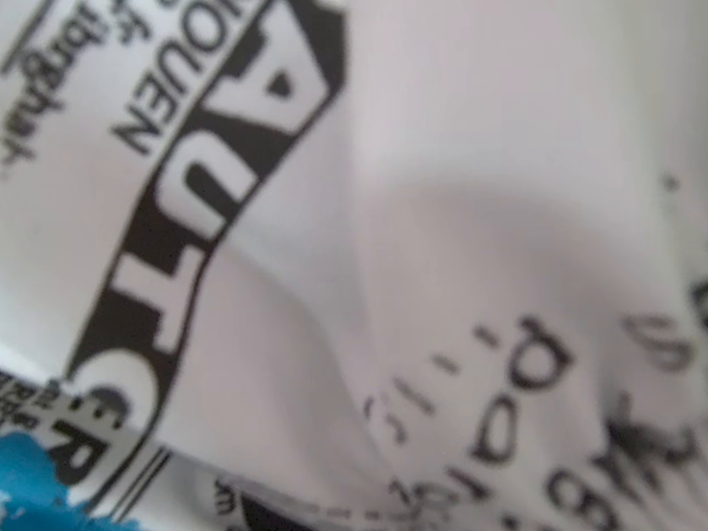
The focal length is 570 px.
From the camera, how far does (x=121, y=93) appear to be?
0.221ft

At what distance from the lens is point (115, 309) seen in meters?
0.078

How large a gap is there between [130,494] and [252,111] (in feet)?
0.205

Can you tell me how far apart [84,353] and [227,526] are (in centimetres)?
3.7

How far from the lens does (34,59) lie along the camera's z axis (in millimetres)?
64

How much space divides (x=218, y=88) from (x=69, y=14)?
0.060 ft

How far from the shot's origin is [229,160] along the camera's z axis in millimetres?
72

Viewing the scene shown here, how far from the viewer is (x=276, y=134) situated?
0.234ft

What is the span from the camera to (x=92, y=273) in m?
0.076

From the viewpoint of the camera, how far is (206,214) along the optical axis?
76 mm

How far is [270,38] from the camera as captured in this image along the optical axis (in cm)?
6.7

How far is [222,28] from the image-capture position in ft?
0.214

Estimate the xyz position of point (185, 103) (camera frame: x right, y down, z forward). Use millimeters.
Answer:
(-21, -19, 69)

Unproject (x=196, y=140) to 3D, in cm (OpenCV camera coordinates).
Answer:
(-2.0, -1.5, 7.1)

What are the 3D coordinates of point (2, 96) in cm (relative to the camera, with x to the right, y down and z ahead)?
(-4.2, -1.9, 6.5)
